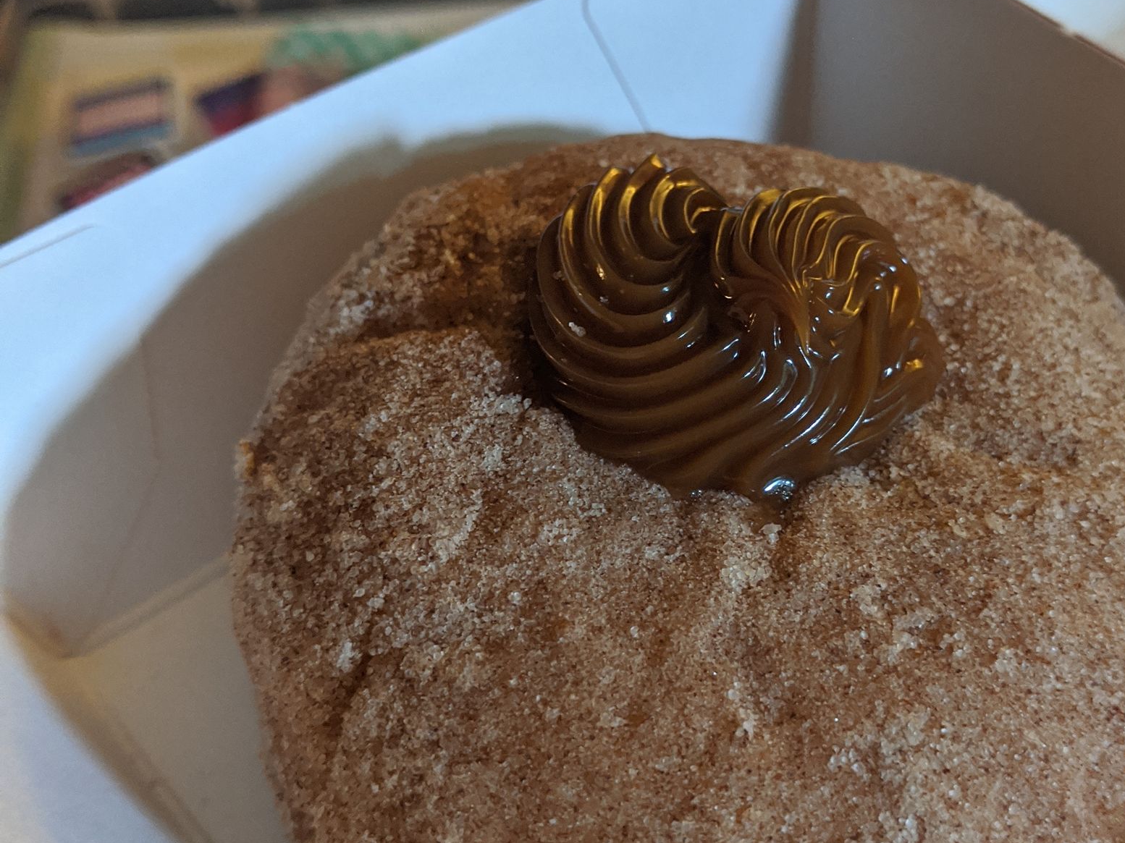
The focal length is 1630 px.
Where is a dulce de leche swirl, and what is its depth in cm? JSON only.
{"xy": [727, 329], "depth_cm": 15.1}
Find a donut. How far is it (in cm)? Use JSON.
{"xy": [727, 607], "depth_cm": 14.5}
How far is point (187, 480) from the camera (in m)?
0.20
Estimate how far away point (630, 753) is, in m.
0.14
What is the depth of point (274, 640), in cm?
15.4
